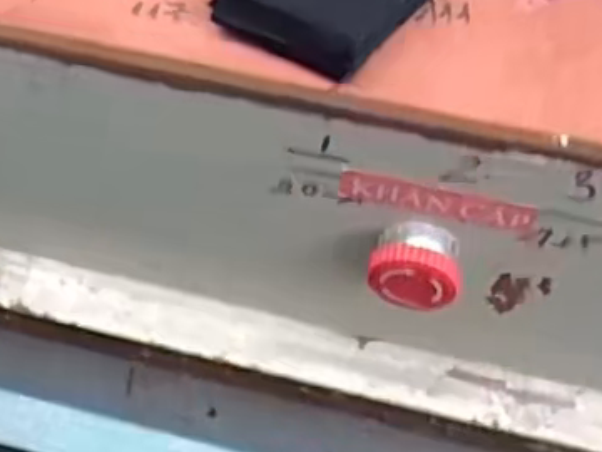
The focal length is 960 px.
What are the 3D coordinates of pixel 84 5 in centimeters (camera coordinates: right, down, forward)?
(-9.5, -9.7, 41.3)

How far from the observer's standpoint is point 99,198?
22.00 inches

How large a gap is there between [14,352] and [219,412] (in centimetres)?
13.9

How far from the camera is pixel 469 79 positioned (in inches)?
15.66

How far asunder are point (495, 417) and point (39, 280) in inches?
9.65

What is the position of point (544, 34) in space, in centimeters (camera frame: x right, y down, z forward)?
(10.3, -8.2, 41.8)

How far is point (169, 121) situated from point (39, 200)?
9.0 cm

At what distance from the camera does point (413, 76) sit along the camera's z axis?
0.40 meters

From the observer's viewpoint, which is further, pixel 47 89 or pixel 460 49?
pixel 47 89

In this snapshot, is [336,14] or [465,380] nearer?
[336,14]

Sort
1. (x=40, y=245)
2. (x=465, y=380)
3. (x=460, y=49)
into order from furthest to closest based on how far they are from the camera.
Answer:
(x=40, y=245) → (x=465, y=380) → (x=460, y=49)

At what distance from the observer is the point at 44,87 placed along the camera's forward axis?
0.54 m

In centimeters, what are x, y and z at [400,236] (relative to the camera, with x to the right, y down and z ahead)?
(4.2, 0.5, 41.4)

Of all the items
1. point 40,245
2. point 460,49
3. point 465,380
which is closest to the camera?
point 460,49

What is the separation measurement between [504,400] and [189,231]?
202 millimetres

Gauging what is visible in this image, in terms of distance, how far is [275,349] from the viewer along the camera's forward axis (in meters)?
0.50

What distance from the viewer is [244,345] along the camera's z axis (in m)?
0.49

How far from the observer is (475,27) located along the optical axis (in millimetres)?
417

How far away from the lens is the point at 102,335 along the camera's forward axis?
1.613 ft

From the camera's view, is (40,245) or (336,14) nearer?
(336,14)

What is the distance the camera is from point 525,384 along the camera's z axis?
1.624ft

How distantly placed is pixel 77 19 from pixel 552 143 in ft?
0.67

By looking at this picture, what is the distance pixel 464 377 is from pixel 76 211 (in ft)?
0.79
